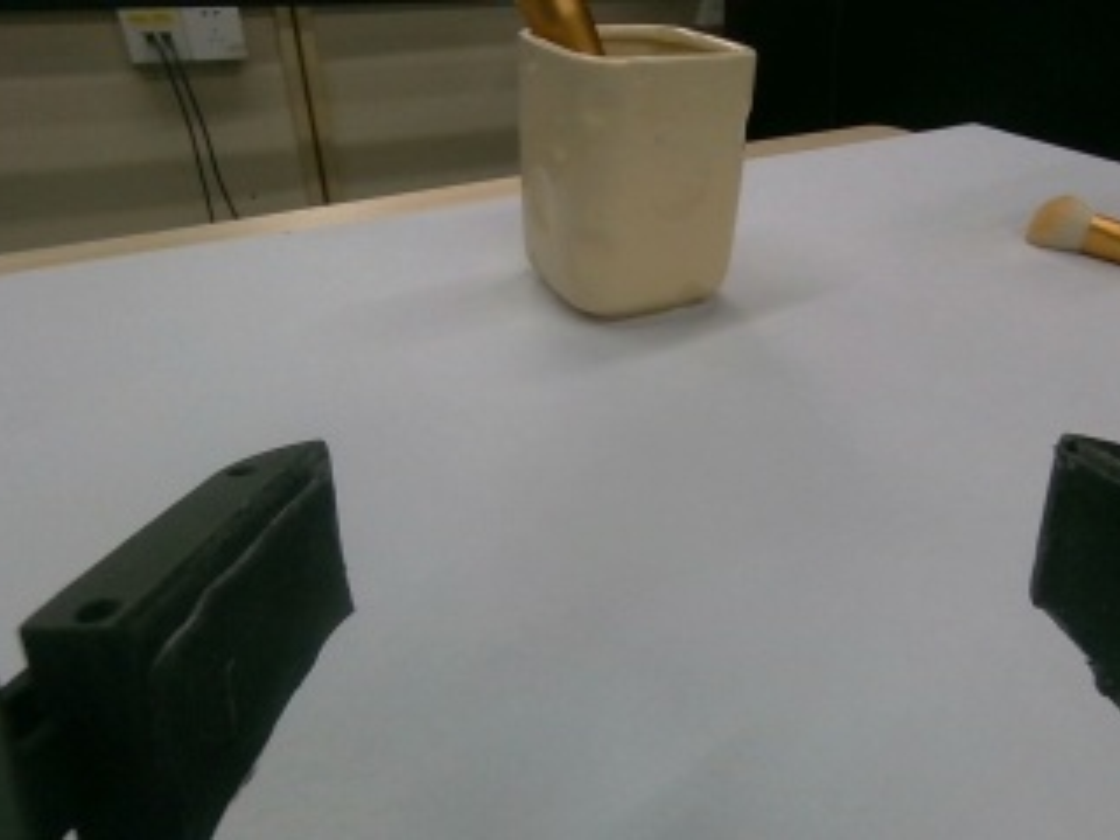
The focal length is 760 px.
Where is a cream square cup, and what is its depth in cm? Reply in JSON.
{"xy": [635, 113], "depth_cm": 28.5}
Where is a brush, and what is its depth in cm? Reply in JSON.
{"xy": [1069, 229], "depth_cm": 42.3}
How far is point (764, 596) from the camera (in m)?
0.208
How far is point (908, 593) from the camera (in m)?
0.211
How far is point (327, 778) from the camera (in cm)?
16.1
